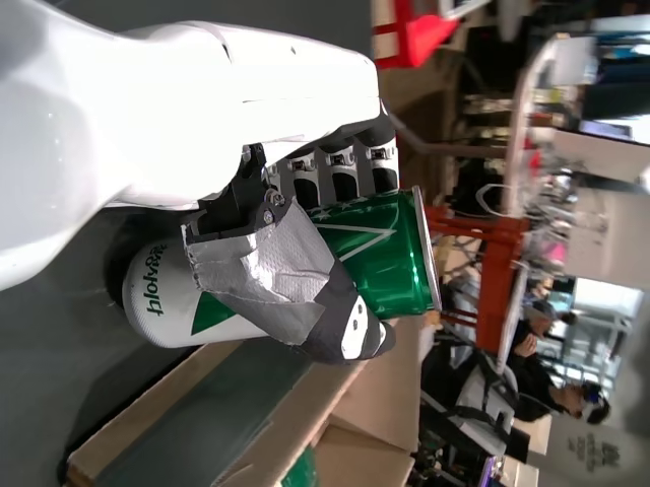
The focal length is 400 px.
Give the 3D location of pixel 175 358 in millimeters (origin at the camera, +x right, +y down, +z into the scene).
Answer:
(-88, 64, 223)

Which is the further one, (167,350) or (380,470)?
(380,470)

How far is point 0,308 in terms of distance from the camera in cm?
14.6

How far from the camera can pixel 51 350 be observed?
0.164 meters

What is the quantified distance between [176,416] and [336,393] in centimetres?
7.7

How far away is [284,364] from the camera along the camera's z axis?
0.708 ft

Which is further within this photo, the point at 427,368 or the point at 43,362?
the point at 427,368

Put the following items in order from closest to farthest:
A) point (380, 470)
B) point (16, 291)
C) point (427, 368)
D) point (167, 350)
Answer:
point (16, 291) → point (167, 350) → point (380, 470) → point (427, 368)

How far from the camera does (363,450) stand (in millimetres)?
391

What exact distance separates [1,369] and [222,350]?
3.93 inches

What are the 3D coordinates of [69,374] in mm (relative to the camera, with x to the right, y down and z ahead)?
(-114, 57, 172)

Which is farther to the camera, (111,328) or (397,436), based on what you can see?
(397,436)

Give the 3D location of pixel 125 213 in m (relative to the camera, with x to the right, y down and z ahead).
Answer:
(-0.095, -0.014, 0.183)

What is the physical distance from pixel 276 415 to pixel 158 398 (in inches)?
2.45

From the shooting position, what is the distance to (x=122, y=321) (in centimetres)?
19.0

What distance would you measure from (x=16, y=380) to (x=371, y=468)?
0.314 metres

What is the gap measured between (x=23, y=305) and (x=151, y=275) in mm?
46

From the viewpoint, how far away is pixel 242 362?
218mm

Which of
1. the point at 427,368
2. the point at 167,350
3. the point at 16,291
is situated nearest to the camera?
the point at 16,291

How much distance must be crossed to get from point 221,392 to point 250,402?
0.017 meters

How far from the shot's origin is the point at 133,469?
16.8 cm

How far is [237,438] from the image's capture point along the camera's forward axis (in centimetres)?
17.7

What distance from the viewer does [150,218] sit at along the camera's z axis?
0.195 m
